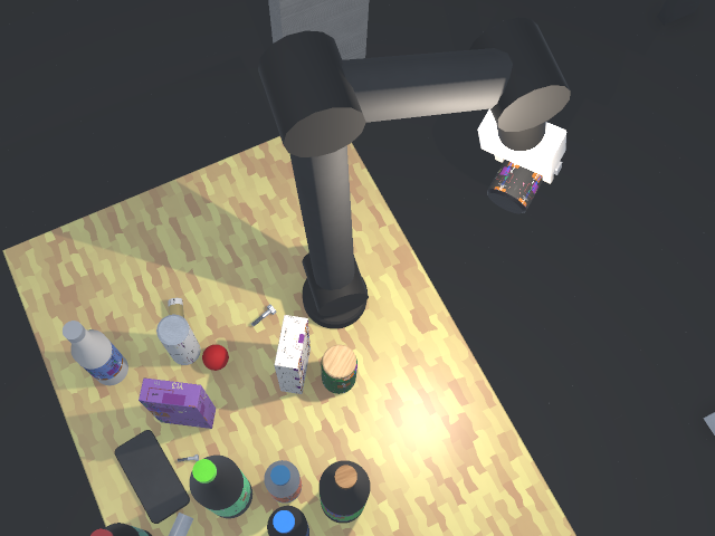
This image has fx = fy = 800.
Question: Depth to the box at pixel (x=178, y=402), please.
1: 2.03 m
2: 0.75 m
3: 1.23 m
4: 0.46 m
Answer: 3

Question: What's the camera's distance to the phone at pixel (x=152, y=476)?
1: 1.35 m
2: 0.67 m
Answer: 1

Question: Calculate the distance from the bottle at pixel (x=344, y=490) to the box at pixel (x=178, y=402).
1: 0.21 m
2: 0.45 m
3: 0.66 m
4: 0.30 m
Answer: 4

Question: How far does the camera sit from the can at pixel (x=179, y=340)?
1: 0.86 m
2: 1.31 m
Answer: 2

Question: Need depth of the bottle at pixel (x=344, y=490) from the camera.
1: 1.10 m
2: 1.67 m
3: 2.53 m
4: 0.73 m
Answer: 1

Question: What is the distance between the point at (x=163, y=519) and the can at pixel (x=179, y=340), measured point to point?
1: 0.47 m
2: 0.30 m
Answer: 2

